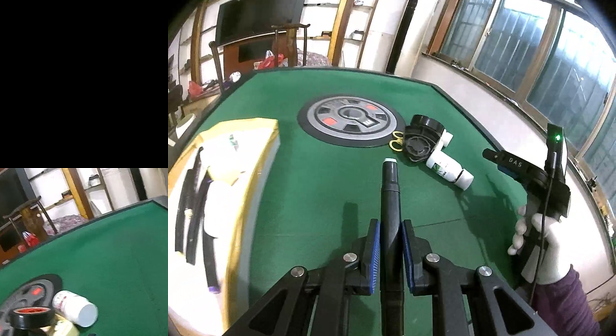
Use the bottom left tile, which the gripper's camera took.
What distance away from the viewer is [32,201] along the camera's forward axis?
1613mm

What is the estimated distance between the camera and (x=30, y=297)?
0.355 metres

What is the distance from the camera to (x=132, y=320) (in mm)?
178

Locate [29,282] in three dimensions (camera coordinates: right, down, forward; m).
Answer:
(-0.142, 0.068, 0.432)

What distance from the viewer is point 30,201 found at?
1.594 metres

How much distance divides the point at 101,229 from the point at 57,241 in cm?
18.4

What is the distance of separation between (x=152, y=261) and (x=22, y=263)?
0.496 metres

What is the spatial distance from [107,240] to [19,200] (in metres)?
2.036

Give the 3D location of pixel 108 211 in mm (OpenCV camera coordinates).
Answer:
(289, -527, 2229)

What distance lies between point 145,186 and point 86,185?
0.745m

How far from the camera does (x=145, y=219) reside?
1.485ft

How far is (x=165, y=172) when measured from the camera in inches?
68.50

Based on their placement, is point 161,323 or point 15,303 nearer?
point 161,323

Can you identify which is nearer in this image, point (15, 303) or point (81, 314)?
point (81, 314)

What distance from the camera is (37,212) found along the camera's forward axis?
1.957 metres

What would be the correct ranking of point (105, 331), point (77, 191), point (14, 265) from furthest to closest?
point (77, 191), point (14, 265), point (105, 331)

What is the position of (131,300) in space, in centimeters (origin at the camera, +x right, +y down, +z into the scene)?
(5.9, 6.0, 20.6)

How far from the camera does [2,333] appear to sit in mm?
290

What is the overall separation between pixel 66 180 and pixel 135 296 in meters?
2.153

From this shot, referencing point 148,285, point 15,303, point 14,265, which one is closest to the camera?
point 148,285

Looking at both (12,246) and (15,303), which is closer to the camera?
(15,303)

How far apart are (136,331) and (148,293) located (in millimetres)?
58

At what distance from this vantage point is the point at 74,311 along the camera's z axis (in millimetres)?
194
